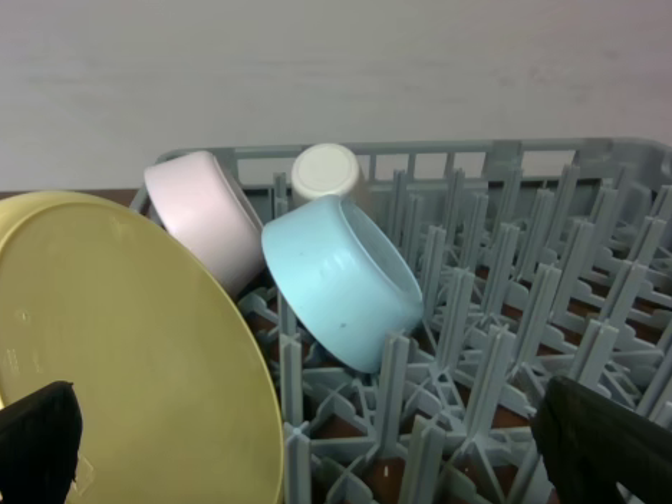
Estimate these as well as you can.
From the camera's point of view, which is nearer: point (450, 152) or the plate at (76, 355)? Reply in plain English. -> The plate at (76, 355) is closer to the camera.
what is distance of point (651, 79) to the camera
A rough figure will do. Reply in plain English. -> 60 cm from the camera.
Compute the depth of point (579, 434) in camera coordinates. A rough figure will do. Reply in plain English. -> It's roughly 9 cm from the lens.
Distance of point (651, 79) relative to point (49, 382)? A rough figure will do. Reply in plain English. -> ~71 cm
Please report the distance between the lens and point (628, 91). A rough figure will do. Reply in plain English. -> The depth is 60 cm.
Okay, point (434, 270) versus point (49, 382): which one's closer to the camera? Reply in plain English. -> Point (49, 382), it seems.
